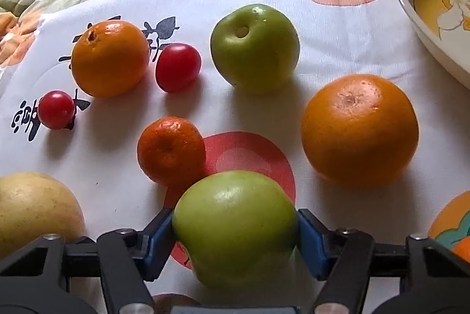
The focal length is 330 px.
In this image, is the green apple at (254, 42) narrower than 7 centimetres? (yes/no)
Yes.
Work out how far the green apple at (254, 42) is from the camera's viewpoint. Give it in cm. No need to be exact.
18
